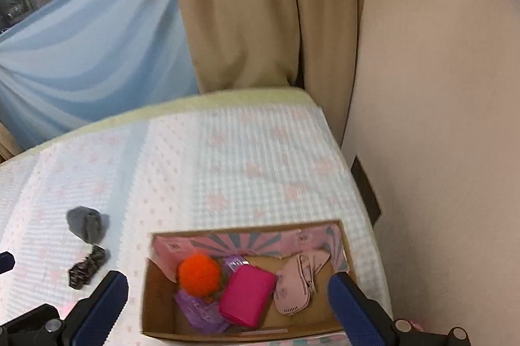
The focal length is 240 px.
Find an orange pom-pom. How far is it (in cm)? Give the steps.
Location: (199, 274)
Edge pixels: (181, 261), (219, 289)
Span in pixels = √((219 − 181)² + (289 − 261)²) = 47 px
True span ≈ 7.8 cm
Distance = focal length × true span ÷ span in pixels = 240 × 7.8 ÷ 47 = 39.8 cm
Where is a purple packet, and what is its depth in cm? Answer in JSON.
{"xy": [200, 310], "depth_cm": 38.6}
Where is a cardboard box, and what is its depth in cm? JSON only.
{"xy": [163, 324], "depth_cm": 35.4}
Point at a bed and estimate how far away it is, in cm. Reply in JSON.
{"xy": [264, 143], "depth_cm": 60.5}
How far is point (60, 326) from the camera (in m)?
0.064
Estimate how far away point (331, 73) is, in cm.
66.1
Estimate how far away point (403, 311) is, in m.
0.473
